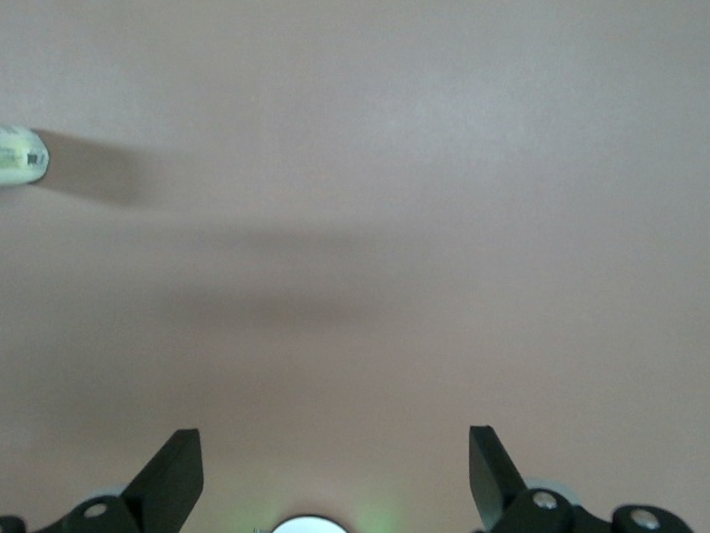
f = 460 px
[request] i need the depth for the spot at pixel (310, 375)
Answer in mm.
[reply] 653 millimetres
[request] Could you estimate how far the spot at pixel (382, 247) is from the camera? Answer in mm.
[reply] 605 millimetres
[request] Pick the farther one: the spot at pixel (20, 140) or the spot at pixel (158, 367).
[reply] the spot at pixel (158, 367)
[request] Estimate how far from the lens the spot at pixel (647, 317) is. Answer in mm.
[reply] 602 millimetres
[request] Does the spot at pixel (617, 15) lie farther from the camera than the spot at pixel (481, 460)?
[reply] yep
